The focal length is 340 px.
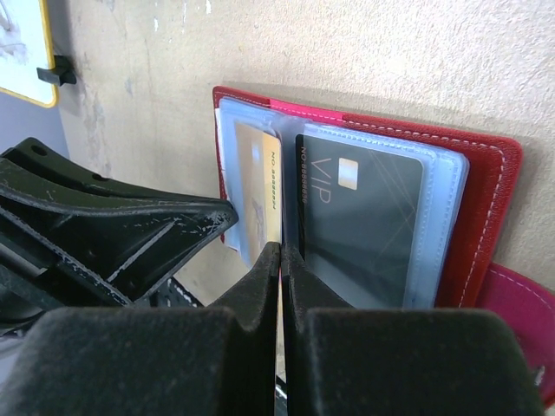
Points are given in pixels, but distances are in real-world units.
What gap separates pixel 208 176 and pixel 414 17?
0.538ft

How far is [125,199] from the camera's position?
7.23 inches

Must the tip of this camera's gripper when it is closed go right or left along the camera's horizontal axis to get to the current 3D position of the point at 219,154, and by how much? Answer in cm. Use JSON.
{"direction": "left", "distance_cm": 3.5}

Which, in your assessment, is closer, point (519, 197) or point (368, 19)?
point (519, 197)

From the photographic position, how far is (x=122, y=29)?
0.284m

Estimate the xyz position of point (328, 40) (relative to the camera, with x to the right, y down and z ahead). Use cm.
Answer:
(1.8, -7.0, 13.7)

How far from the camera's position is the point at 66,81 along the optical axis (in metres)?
0.404

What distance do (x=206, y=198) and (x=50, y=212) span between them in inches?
3.13

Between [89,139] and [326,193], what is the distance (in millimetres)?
434

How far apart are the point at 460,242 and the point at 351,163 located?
0.044m

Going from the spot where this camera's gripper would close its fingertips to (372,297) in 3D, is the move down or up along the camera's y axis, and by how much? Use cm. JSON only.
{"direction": "down", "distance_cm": 1.8}

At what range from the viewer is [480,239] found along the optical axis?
105 mm

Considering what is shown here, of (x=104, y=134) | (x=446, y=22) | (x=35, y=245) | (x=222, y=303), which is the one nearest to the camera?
(x=222, y=303)

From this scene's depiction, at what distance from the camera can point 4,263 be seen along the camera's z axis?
159 millimetres

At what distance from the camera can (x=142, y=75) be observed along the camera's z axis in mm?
278

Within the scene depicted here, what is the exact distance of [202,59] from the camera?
0.207m

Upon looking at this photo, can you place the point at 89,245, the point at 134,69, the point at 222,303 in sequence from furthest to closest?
1. the point at 134,69
2. the point at 89,245
3. the point at 222,303

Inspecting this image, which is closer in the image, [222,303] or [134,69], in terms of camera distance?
[222,303]

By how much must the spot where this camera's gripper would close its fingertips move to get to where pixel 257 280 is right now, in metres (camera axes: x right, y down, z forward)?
(-0.006, 0.004, -0.051)

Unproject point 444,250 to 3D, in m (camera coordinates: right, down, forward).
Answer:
(0.051, 0.012, 0.106)

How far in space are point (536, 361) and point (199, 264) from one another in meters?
0.239

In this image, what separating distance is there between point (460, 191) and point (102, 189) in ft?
0.580

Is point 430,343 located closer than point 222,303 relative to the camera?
Yes

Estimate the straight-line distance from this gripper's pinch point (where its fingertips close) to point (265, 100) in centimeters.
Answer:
7.1

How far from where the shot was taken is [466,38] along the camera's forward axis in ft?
0.329

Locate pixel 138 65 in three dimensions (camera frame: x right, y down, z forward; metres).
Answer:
(-0.120, -0.122, 0.278)

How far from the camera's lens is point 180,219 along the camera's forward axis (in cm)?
19.4
